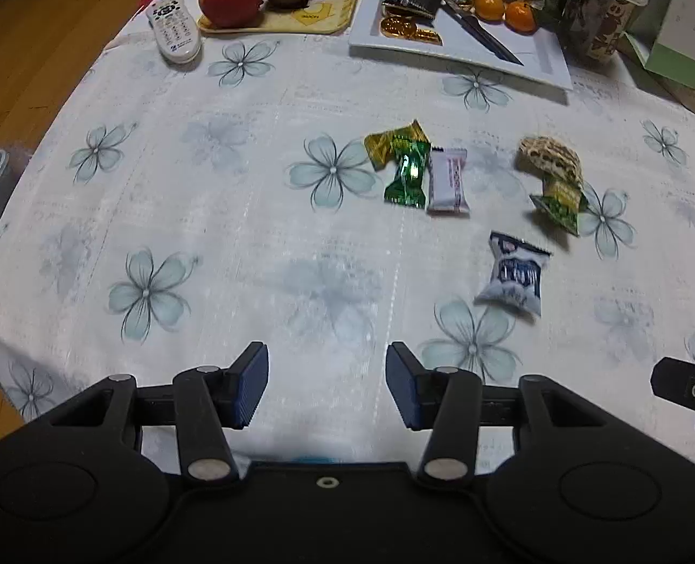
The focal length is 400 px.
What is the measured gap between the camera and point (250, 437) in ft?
0.850

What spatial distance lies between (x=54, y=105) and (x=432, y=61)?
101.4cm

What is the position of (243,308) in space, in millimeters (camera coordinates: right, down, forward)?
(-77, 20, 292)

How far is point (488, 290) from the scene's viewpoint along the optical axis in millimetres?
276

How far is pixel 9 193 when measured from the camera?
1.416 ft

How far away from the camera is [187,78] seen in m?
0.379

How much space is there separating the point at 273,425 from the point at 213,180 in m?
0.211

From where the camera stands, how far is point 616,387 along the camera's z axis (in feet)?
0.872

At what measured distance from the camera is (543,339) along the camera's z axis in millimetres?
281

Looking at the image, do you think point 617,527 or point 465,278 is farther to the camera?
point 465,278

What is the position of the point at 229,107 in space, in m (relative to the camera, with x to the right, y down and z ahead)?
(-0.116, -0.173, 0.360)

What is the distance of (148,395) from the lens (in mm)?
94

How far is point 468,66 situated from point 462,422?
416 mm

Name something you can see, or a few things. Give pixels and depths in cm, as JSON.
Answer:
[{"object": "green candy", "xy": [405, 171], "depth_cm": 31.3}, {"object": "white tablecloth", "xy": [228, 208], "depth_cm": 32.0}, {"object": "blue-white pack", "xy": [514, 278], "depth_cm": 27.1}, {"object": "green pack", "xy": [562, 204], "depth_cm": 29.0}, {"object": "tan patterned pack", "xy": [549, 155], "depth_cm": 31.0}]

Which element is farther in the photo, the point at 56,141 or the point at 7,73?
the point at 7,73

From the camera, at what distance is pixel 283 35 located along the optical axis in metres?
0.393

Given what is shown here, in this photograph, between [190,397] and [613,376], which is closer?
[190,397]

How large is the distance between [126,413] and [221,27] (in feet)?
1.557
